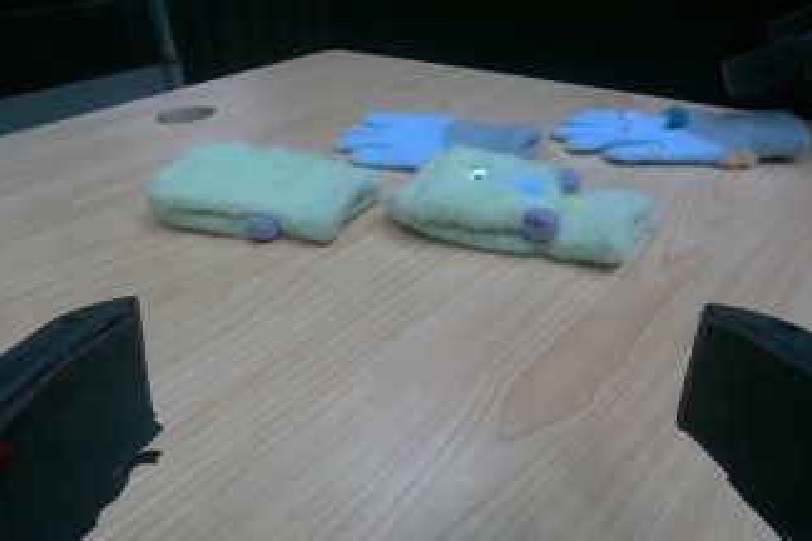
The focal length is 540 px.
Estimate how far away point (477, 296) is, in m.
0.222
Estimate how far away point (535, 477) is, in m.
0.150
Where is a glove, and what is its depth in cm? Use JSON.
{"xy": [675, 136], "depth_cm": 32.7}
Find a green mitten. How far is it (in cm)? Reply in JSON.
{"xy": [259, 194], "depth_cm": 27.1}
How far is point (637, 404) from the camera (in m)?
0.170
